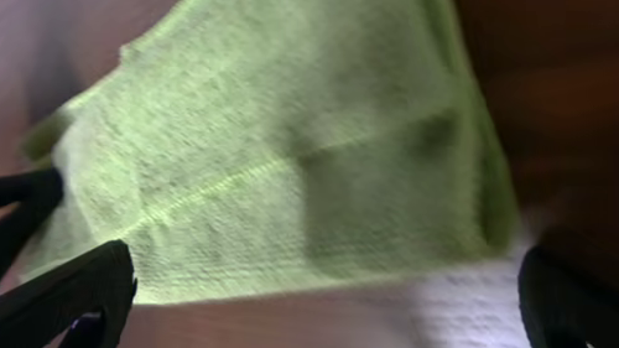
Looking through the wrist camera, the vertical separation between the gripper's forward line and the cloth located at (276, 150) is 0.8 cm up.
Relative to the gripper, the cloth located at (276, 150) is on the left.
The forward offset of the cloth located at (276, 150) from the gripper's fingertips along the gripper's axis is 4.9 cm.
